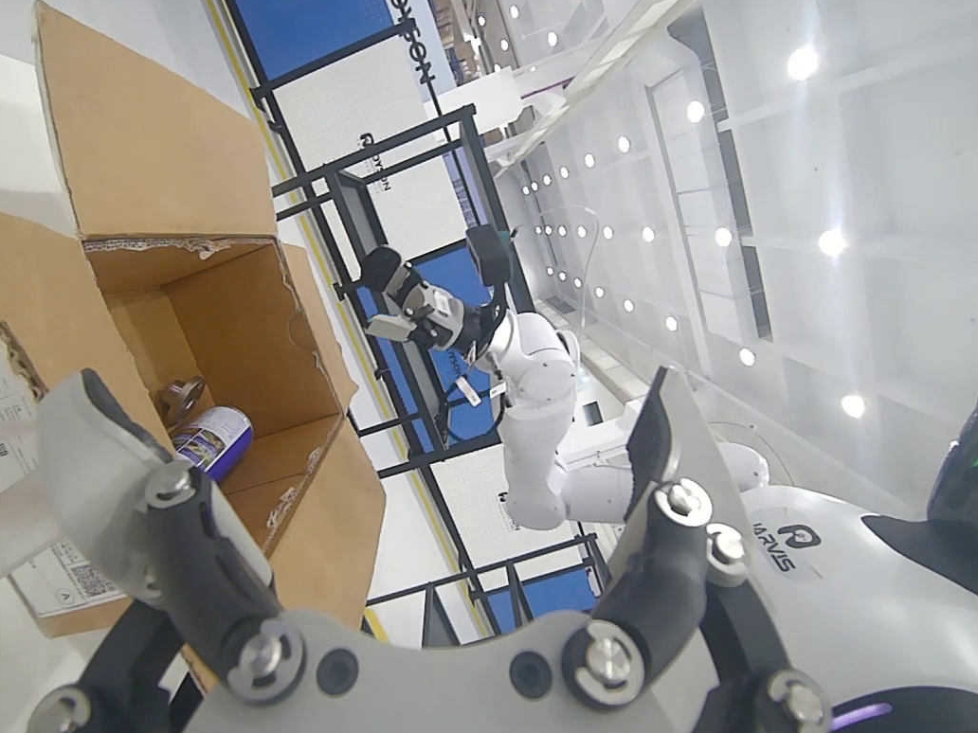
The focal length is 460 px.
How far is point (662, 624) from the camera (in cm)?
6.3
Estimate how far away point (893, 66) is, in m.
3.186
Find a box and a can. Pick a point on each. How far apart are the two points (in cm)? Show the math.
Box: pixel (145, 322), depth ≈ 48.6 cm
Can: pixel (212, 439), depth ≈ 44.3 cm
Gap across the image ≈ 15.3 cm
Depth gap = 48.6 − 44.3 = 4.3 cm
Total distance = √(gap across the image² + depth gap²) = √(15.3² + 4.3²) = 15.9 cm
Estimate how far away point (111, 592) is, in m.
0.283
